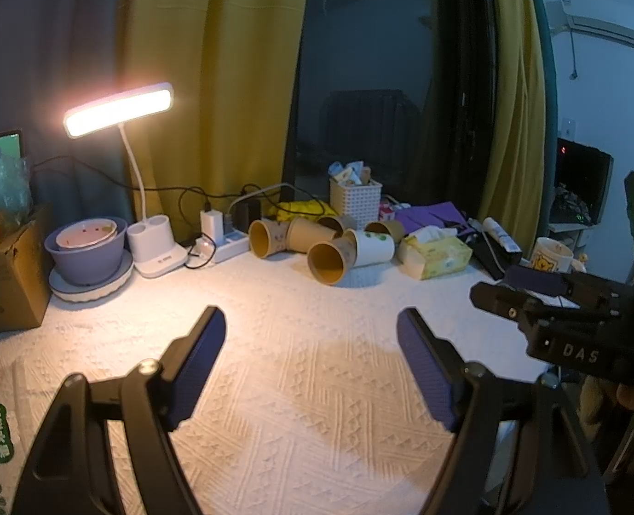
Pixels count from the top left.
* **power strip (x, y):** 228,246
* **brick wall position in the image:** Not in view.
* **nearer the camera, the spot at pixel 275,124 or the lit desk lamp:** The lit desk lamp.
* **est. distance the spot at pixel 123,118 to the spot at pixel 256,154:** 0.301 meters.
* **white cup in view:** Yes.
